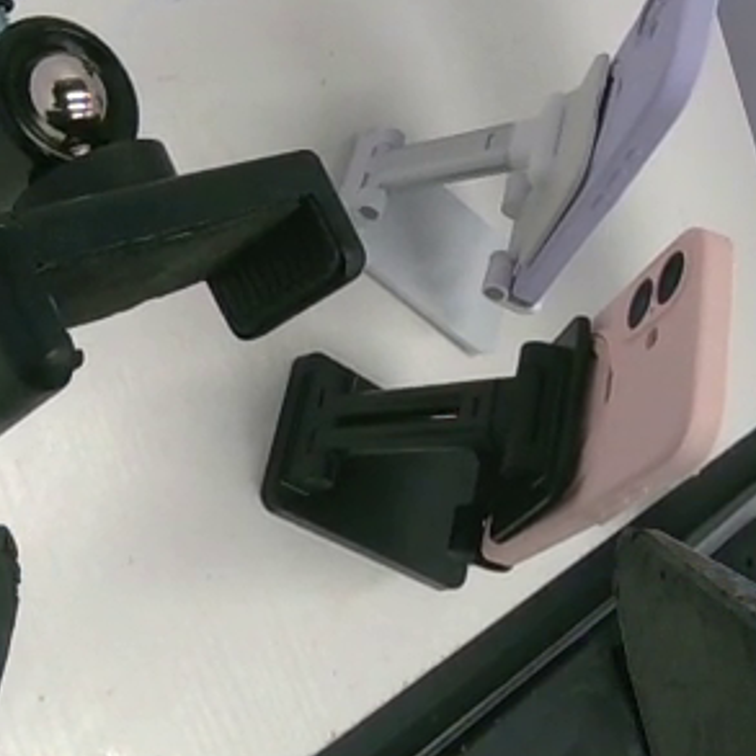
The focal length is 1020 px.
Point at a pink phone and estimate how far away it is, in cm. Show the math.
Pixel: (661, 334)
Endpoints: (582, 531), (727, 237)
Size in the image = sqrt((727 - 582)^2 + (531 - 237)^2) = 328 px
Actual size: about 10.0 cm
Depth = focal length * actual size / size in the image = 1020 * 10.0 / 328 = 31.1 cm
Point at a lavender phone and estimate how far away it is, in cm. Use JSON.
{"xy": [648, 81], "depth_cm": 32.3}
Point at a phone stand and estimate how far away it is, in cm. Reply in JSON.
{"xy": [403, 476], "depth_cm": 43.7}
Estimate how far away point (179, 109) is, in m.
0.40
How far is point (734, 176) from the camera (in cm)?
70.5
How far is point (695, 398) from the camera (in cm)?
26.6
